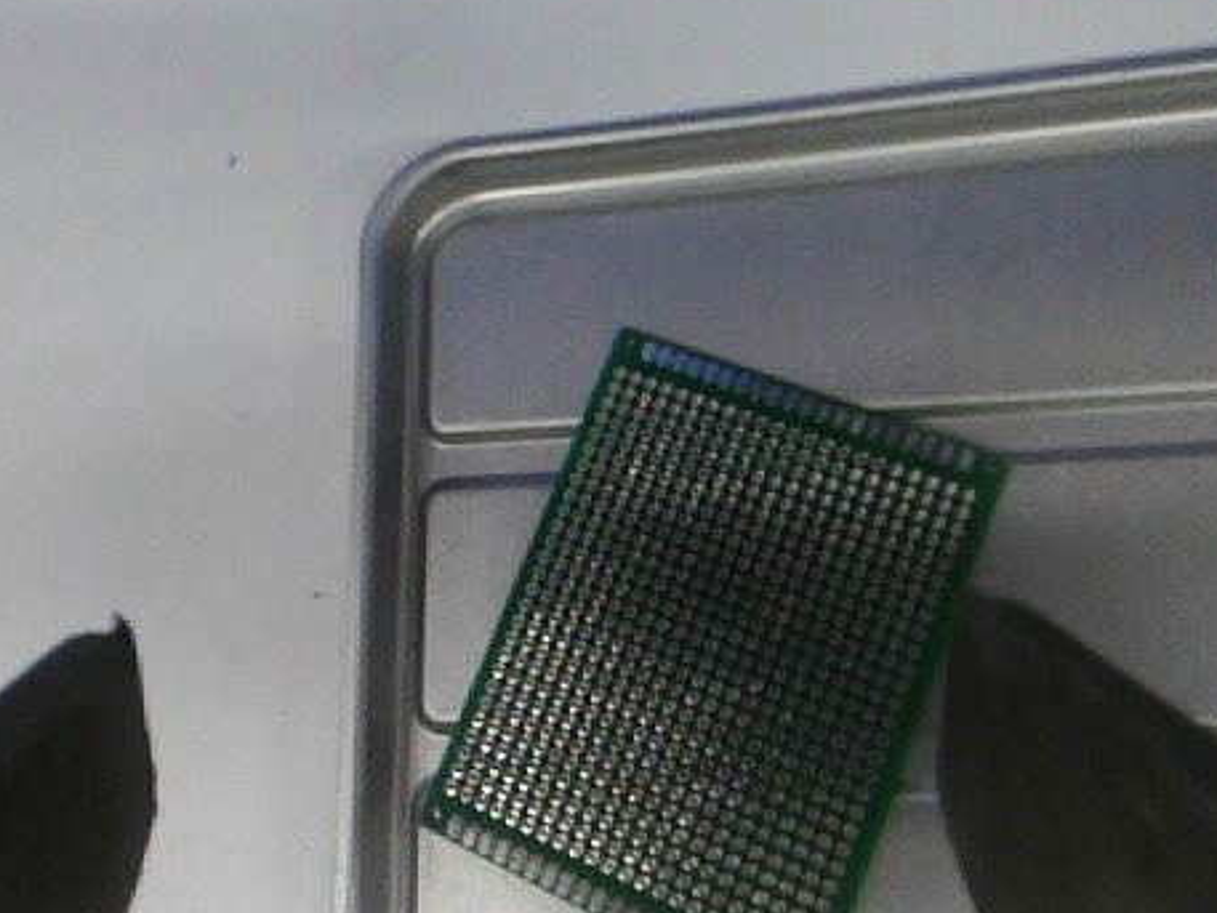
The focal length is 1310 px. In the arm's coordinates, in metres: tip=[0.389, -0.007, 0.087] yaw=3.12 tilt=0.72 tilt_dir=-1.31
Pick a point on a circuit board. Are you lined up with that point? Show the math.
Circuit board: at (720, 666)
Going straight down, the gripper lands at: (683, 744)
Offset right in the picture: about 0.006 m
Offset up in the picture: about 0.011 m
Picture right, in the arm's axes = (cos(yaw), sin(yaw)) = (cos(3.12), sin(3.12)) = (-1.000, 0.022)
Picture up, in the arm's axes = (-sin(yaw), cos(yaw)) = (-0.022, -1.000)
Move = offset right * picture right + offset up * picture up = 0.006 * (-1.000, 0.022) + 0.011 * (-0.022, -1.000) = (-0.006, -0.011) m
New position = tip + move = (0.389, -0.007) + (-0.006, -0.011) = (0.383, -0.018) m
Length of the move = sqrt((-0.006)^2 + (-0.011)^2) = 0.013 m
Lined up (within 0.02 m)? 0.013 < 0.02, so yes
